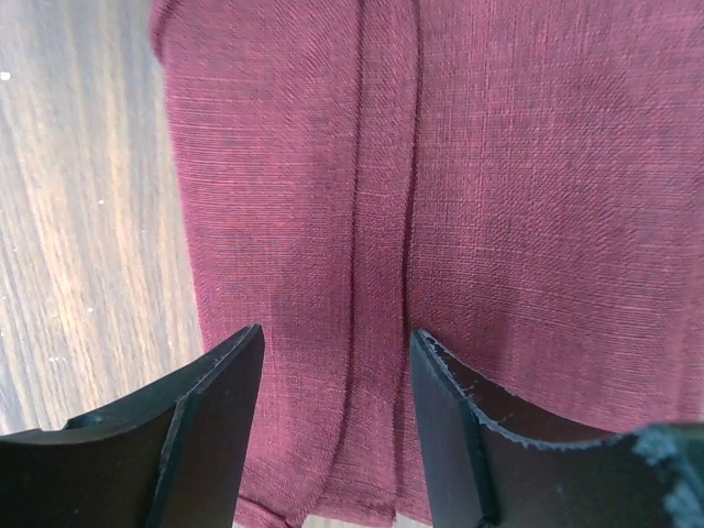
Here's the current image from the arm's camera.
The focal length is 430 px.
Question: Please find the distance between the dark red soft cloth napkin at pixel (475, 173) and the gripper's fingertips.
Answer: 71 mm

